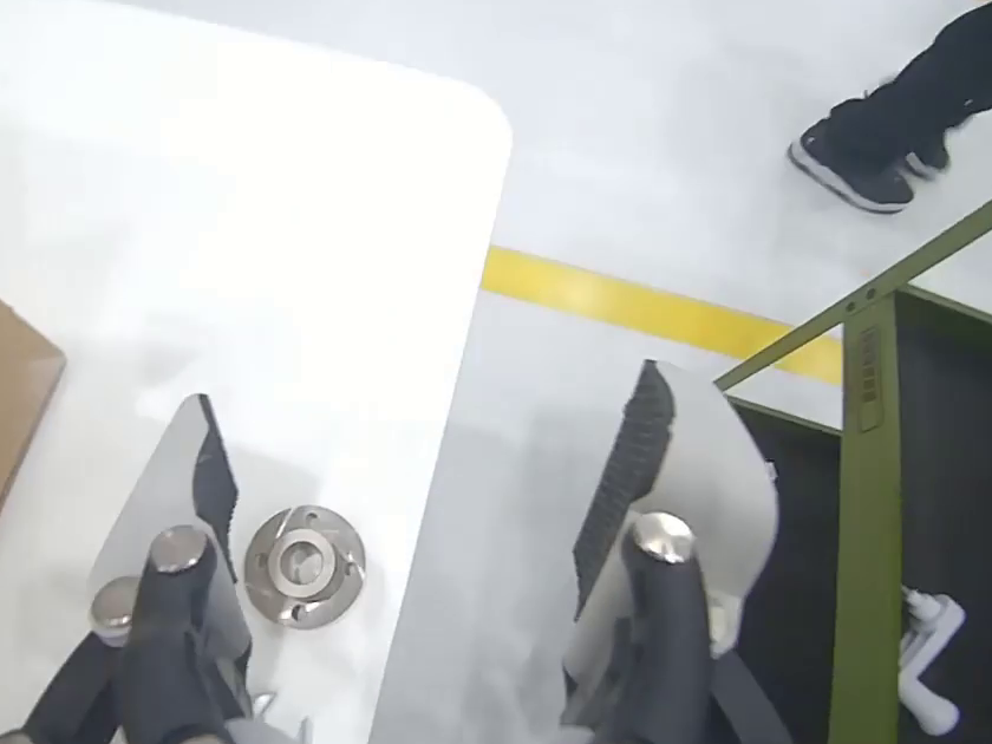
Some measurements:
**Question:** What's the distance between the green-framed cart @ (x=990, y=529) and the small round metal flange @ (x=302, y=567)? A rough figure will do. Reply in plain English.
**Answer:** Roughly 659 mm in a straight line.

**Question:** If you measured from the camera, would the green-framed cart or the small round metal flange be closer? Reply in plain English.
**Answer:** The nearer one is the small round metal flange.

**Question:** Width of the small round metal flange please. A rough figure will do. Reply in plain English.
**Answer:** Best guess: 56 mm.

